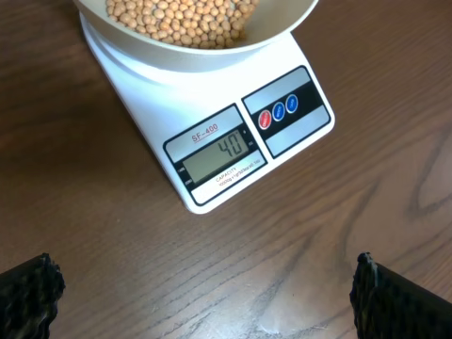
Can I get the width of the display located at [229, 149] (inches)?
The span of the display located at [229, 149] from edge to edge is 0.7 in.
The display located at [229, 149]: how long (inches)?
Tip to tip, the display located at [229, 149] measures about 2.0 in.
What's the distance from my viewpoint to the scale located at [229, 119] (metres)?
Seen from the camera, the scale located at [229, 119] lies at a depth of 0.237 m.
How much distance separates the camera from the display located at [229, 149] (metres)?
The z-distance from the camera to the display located at [229, 149] is 0.237 m.
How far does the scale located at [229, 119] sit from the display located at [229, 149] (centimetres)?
Straight-line distance, the display located at [229, 149] to the scale located at [229, 119]: 2.3 cm.
